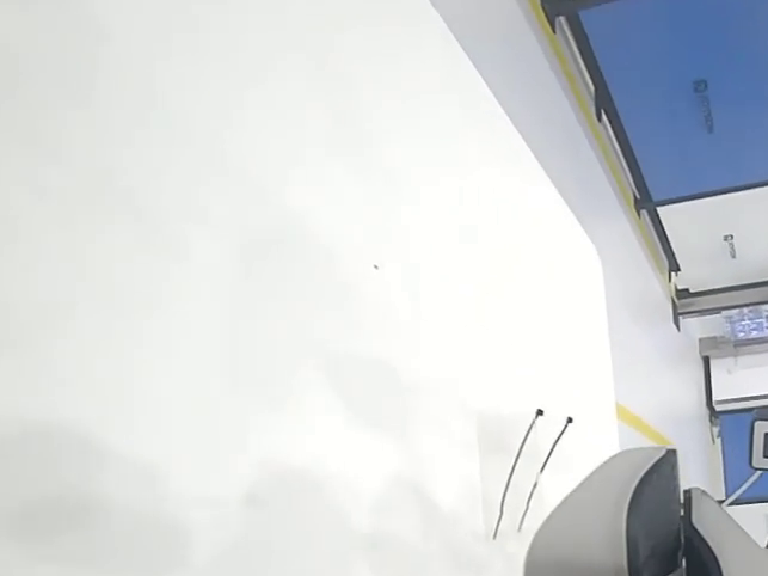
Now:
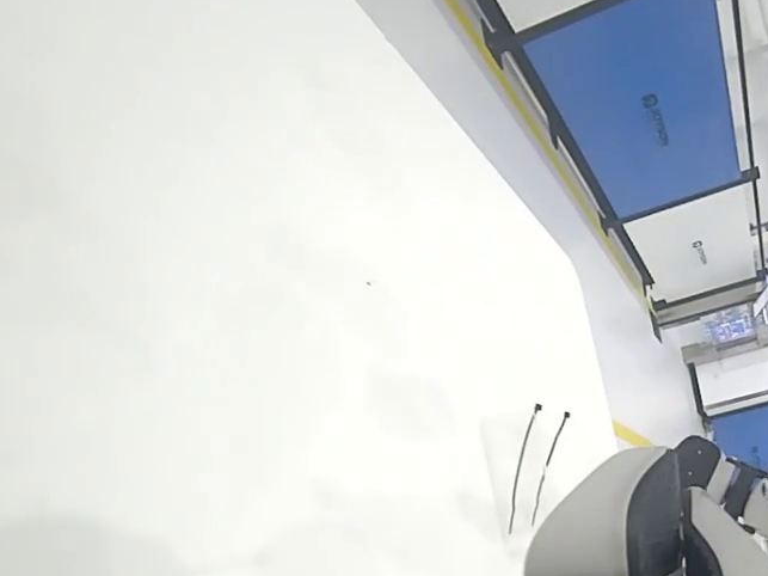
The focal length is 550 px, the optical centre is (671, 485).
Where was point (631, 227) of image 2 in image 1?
[664, 212]
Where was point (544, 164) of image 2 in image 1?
[584, 137]
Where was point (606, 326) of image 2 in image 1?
[625, 308]
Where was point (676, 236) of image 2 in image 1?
[709, 227]
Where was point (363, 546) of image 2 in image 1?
[345, 543]
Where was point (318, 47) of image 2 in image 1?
[360, 11]
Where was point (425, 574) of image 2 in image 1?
[407, 572]
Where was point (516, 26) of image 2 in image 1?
out of view
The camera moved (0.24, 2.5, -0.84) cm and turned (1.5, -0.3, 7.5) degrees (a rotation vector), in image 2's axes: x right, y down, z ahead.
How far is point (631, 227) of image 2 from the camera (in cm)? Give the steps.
Same point in image 1: (664, 212)
Lens distortion: small
With the camera's turn undone = (664, 212) rotated by (-1.5, 0.3, -7.5) degrees = (633, 233)
Disparity in y = 233 - 227 = 6 px, too small to triangulate
Estimated depth: about 301.7 cm
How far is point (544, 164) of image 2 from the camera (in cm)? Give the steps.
Same point in image 1: (584, 137)
Lens distortion: small
With the camera's turn undone = (584, 137) rotated by (-1.5, 0.3, -7.5) degrees = (545, 171)
Disparity in y = 171 - 164 = 7 px, too small to triangulate
Estimated depth: about 210.7 cm
